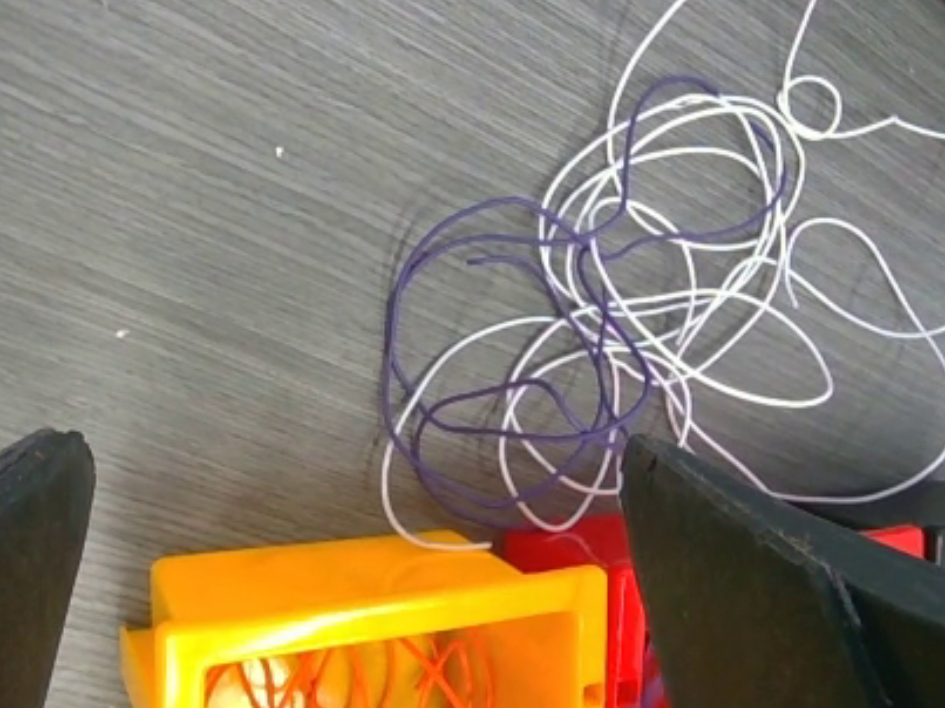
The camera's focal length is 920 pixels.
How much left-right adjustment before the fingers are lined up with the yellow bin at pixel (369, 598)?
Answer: 2 millimeters right
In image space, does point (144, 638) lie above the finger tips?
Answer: no
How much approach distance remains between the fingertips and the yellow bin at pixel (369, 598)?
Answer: 14 millimeters
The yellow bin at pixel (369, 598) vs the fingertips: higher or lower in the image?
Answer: lower
